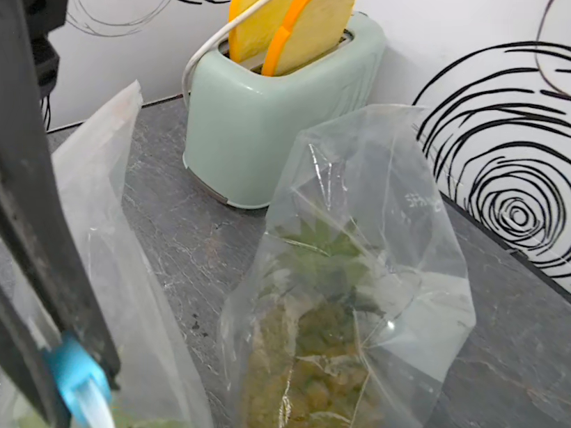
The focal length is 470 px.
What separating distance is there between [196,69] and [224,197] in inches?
5.63

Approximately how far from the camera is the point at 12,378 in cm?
7.3

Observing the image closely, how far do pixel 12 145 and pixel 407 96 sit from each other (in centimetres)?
67.5

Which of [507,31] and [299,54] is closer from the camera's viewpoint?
[299,54]

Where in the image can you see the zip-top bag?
(110,282)

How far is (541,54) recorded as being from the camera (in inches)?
22.70

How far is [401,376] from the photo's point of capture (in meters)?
0.379

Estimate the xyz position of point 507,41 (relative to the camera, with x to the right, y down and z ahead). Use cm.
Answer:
(21.7, -17.2, 59.4)

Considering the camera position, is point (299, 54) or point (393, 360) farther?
point (299, 54)

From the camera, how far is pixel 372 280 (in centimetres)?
38.7

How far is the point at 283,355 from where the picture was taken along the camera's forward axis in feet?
1.148

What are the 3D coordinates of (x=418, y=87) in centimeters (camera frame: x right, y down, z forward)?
(15.6, -15.4, 68.6)

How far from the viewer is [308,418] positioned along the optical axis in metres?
0.330

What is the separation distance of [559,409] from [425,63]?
1.220ft

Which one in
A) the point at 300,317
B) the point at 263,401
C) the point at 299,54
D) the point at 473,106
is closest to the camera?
the point at 263,401

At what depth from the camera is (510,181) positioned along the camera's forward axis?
64.4cm

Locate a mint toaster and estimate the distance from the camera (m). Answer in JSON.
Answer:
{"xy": [269, 121], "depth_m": 0.483}

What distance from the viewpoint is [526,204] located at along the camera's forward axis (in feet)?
2.100
